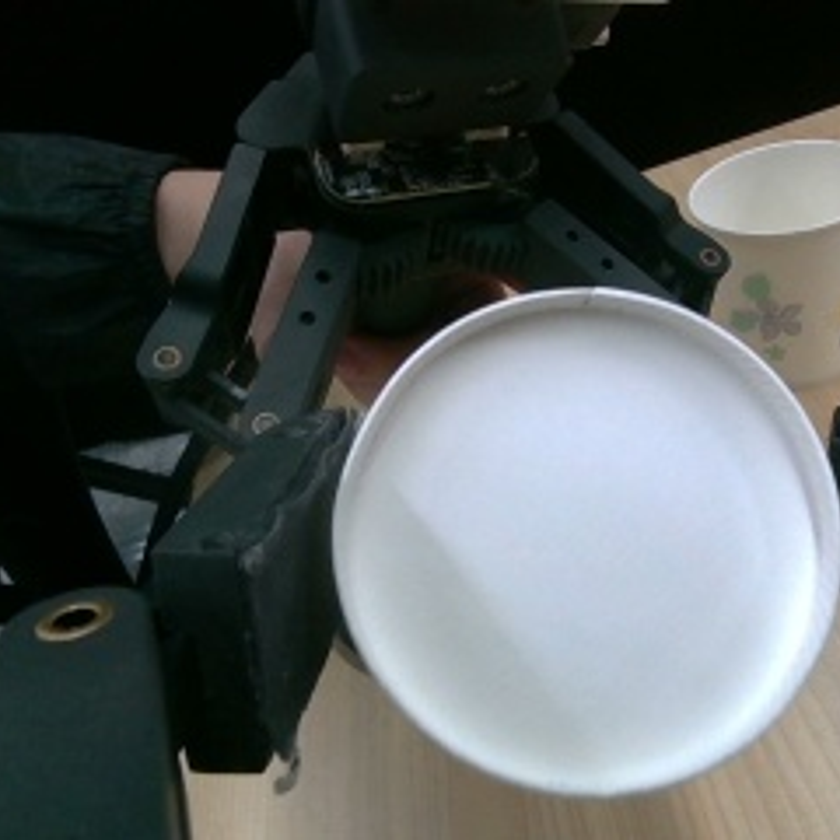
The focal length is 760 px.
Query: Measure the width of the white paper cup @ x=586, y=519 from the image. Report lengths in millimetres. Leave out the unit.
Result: 55
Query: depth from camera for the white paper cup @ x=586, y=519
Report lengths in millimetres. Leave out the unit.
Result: 86
